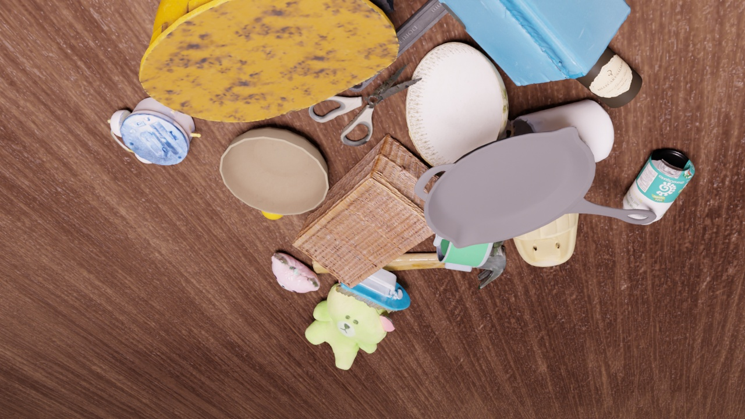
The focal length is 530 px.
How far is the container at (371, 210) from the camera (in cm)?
75.1
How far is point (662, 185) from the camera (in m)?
0.684
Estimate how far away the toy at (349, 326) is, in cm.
101.8
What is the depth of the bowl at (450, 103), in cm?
62.2
